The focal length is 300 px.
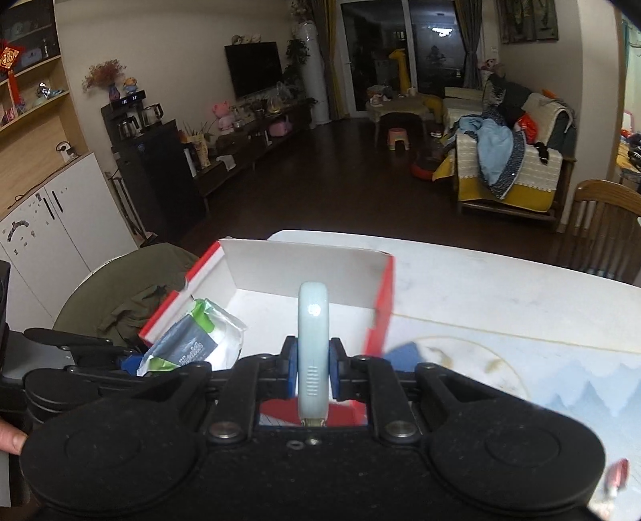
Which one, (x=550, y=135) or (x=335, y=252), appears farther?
(x=550, y=135)

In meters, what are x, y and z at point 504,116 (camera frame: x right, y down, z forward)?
(1.363, -1.127, 1.599)

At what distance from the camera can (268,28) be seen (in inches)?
116.80

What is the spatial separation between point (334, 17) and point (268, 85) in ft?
5.62

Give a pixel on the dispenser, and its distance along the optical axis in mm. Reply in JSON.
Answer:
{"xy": [315, 344], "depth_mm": 136}

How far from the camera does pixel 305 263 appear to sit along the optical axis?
1.448 feet

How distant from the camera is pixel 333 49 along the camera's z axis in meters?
3.65

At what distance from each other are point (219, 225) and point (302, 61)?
3.10 metres

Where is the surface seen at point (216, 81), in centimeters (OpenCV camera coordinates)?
(-105.0, -204.2, 257.1)

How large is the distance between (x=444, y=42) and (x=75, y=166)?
4.73 metres

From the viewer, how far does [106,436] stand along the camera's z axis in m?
0.04

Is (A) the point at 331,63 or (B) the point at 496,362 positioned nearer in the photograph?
(B) the point at 496,362

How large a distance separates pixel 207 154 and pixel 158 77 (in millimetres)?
914

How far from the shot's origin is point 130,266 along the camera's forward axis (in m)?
0.64

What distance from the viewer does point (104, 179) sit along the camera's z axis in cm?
151.2

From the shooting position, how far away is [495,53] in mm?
2806

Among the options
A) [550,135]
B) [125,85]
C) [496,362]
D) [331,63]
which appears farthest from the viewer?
[331,63]

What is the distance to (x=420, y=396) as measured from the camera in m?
0.08
